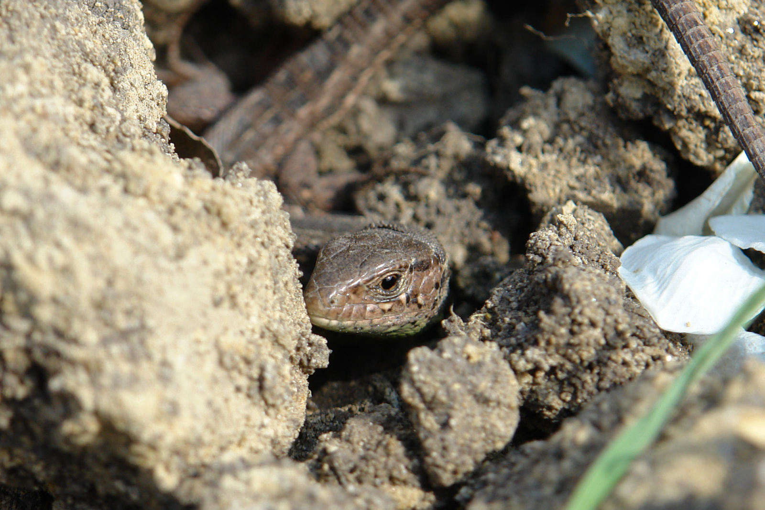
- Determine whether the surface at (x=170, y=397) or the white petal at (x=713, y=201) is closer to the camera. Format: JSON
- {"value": "surface at (x=170, y=397)"}
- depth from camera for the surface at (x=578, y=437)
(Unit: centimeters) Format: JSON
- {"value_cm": 5.6}
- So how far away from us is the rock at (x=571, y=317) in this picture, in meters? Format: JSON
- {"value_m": 0.069}
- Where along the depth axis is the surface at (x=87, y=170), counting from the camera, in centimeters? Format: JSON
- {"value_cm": 5.8}
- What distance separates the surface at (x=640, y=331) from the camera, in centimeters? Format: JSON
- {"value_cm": 7.0}
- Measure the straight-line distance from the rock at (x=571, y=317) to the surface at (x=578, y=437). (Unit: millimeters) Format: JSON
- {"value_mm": 16}
